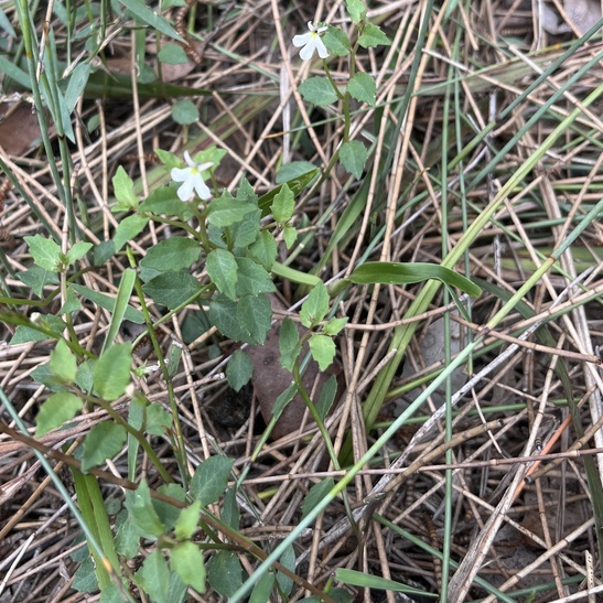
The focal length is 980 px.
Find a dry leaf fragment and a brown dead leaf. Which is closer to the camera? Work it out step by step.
Dry leaf fragment: at (280, 381), depth ≈ 32.7 cm
Brown dead leaf: at (0, 122), depth ≈ 37.4 cm
Comparison: 32.7 < 37.4
Closer to the camera: dry leaf fragment
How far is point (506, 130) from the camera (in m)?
0.376
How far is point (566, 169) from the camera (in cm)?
36.9
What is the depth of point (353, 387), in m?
0.322
